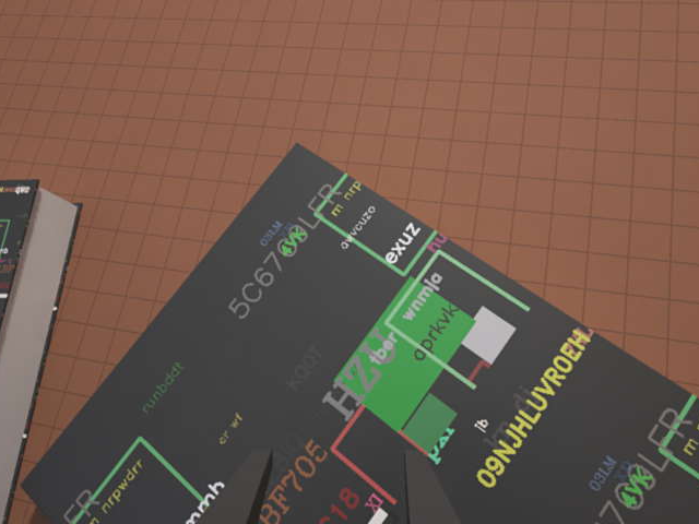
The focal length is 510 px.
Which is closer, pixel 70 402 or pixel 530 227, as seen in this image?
pixel 530 227

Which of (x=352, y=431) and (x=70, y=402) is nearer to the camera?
(x=352, y=431)

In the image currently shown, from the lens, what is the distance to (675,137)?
0.185 m

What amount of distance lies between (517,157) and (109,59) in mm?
202

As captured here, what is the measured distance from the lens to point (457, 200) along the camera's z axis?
0.650 ft

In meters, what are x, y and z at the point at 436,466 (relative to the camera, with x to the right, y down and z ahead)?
(0.028, 0.065, 0.161)

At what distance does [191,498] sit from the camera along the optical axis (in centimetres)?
17.6

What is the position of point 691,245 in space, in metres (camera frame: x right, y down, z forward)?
(0.121, -0.006, 0.173)

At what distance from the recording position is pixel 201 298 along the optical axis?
197 mm

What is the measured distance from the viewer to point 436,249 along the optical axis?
18.1 centimetres

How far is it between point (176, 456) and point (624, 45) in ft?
0.760

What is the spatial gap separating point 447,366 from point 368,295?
0.037m

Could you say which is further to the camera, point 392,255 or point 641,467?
point 392,255

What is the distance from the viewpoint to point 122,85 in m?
0.253

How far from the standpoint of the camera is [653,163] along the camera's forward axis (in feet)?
0.605

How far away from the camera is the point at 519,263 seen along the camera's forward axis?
0.609 feet

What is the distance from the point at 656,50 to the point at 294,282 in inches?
6.68
